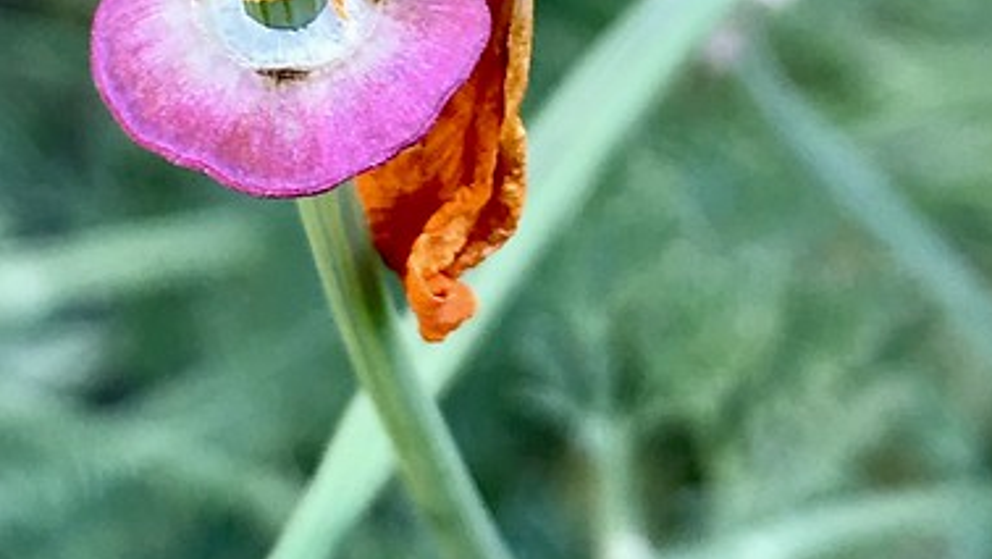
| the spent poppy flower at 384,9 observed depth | 100 millimetres |
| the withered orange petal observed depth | 105 millimetres |
